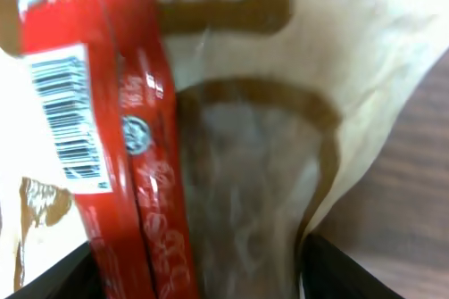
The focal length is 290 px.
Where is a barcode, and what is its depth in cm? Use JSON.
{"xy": [59, 70], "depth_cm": 6.3}
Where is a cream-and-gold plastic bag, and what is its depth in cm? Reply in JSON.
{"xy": [302, 60], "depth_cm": 7.9}
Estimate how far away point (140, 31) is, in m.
0.064
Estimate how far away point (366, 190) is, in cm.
9.0
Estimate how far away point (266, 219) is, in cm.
8.4
